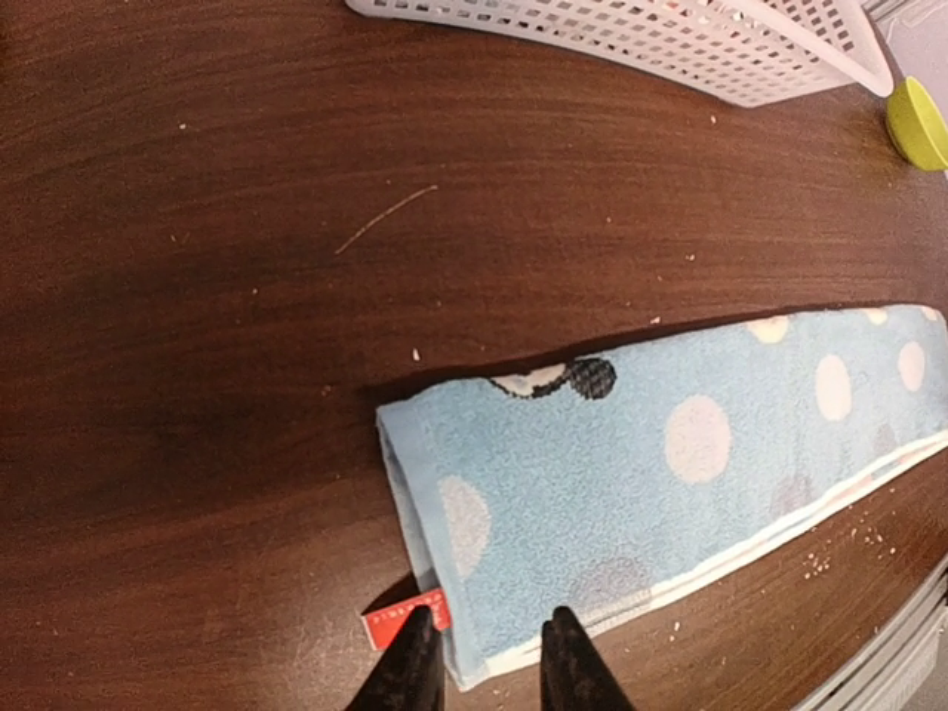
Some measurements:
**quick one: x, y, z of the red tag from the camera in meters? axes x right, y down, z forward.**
-0.042, 0.103, 0.184

